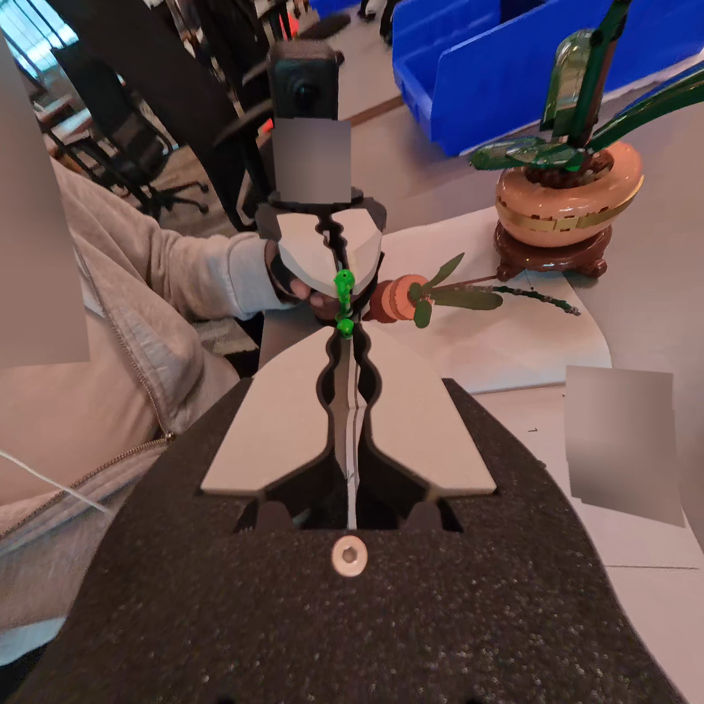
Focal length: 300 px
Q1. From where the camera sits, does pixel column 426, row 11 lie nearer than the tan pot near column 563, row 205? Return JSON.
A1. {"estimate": false}

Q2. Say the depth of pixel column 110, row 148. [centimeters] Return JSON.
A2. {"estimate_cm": 196.9}

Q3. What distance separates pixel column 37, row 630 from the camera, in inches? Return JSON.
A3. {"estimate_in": 8.2}

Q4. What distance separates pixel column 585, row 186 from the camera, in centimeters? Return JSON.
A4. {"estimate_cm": 17.9}

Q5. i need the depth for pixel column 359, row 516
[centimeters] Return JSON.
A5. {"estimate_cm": 19.2}

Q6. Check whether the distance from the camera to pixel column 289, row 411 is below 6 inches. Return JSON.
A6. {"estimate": true}

